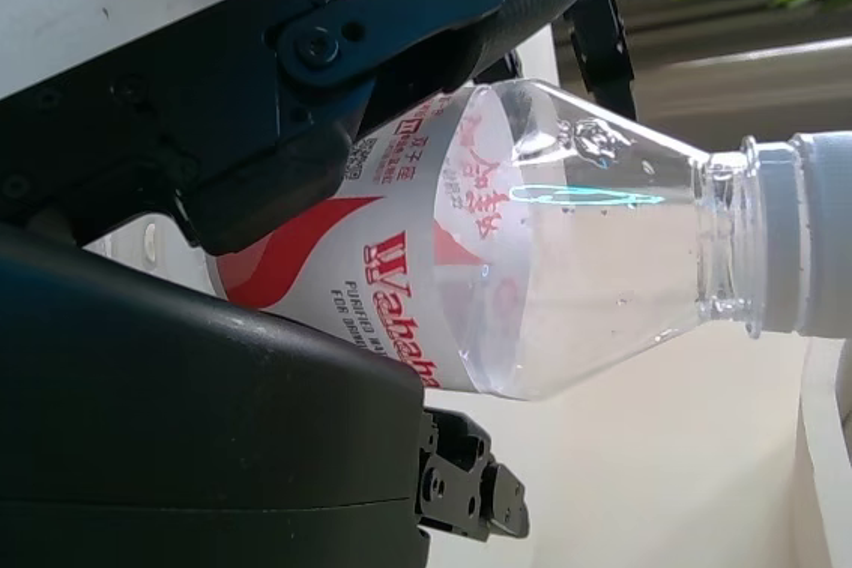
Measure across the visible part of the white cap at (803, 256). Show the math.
Physical span ~ 3.1 cm
Opposite edges: (803, 135), (803, 334)
Apparent span = 334 - 135 = 199 px
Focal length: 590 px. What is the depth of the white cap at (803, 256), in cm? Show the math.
Distance = focal length * physical span / apparent span = 590 * 3.1 / 199 = 9.2 cm
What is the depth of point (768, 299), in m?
0.09
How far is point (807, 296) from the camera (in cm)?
8.7
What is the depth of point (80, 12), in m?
0.15
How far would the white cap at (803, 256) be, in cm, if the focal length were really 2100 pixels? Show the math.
Distance = focal length * physical span / apparent span = 2100 * 3.1 / 199 = 32.7 cm
